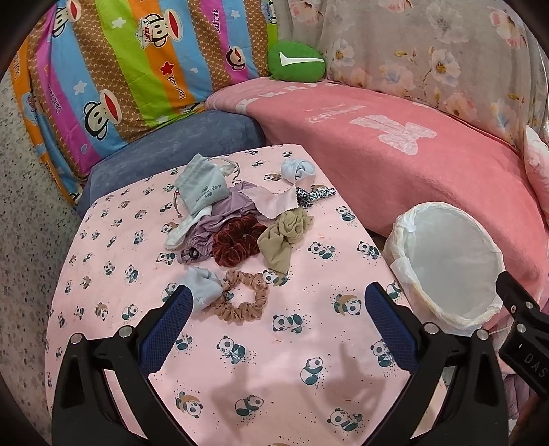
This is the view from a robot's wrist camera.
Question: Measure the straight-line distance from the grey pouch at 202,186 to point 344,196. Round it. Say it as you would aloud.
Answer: forty centimetres

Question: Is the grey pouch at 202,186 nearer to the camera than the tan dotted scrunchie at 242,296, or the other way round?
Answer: the tan dotted scrunchie

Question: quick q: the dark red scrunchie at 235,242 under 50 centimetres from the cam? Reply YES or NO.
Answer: YES

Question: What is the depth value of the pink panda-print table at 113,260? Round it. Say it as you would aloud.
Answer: thirty centimetres

